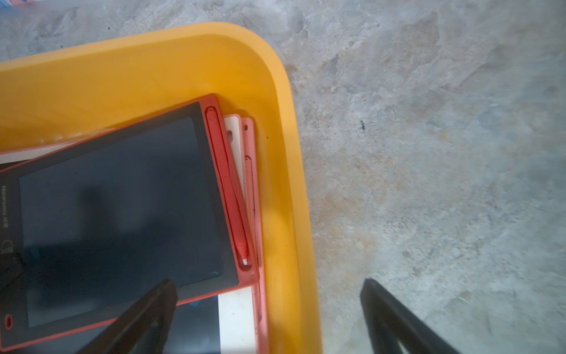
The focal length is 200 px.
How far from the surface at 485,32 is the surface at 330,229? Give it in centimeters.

19.8 cm

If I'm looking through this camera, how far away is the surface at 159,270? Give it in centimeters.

13.8 cm

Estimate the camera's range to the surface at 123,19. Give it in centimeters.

20.8 cm

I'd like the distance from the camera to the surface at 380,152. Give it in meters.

0.159 m

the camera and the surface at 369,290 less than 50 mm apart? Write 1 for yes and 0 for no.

0

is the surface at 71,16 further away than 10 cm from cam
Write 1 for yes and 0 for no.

1

